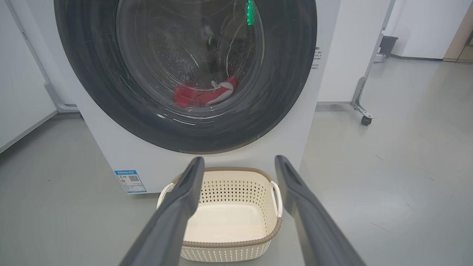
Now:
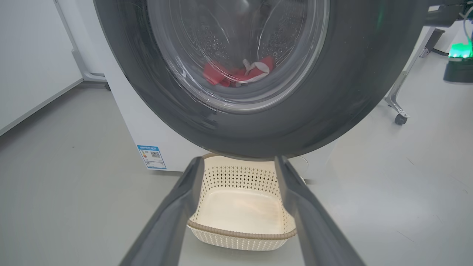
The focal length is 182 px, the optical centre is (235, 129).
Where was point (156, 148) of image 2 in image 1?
[134, 172]
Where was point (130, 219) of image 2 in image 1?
[112, 247]
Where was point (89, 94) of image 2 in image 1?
[65, 125]
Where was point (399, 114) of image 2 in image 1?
[364, 116]
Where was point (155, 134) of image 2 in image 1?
[132, 157]
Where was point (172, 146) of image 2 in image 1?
[150, 168]
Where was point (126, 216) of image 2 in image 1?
[107, 245]
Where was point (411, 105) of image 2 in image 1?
[374, 107]
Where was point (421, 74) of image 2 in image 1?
[382, 78]
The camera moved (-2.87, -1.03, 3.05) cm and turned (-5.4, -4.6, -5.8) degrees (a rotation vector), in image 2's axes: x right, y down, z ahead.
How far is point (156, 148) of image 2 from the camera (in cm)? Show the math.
Match in image 1: (134, 172)
Lens distortion: small
Corrected for the turn = (134, 172) rotated by (5.4, 4.6, 5.8) degrees = (151, 144)
Parallax in x = 151 - 156 = -5 px, too small to triangulate
Depth ≈ 48.4 cm
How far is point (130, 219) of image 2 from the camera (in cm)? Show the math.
Match in image 1: (112, 247)
Lens distortion: too large to triangulate
Depth ≈ 45.1 cm
